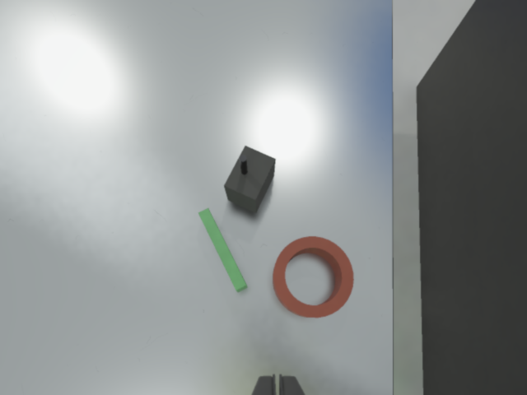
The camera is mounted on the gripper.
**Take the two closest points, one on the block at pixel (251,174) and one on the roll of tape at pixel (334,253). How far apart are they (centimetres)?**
7.2

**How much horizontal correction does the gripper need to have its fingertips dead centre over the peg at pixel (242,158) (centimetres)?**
21.0

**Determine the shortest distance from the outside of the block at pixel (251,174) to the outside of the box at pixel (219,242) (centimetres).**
3.3

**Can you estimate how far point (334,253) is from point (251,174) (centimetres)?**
15.8

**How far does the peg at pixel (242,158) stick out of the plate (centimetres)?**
4.7

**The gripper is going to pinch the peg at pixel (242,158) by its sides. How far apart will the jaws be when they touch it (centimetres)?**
0.9

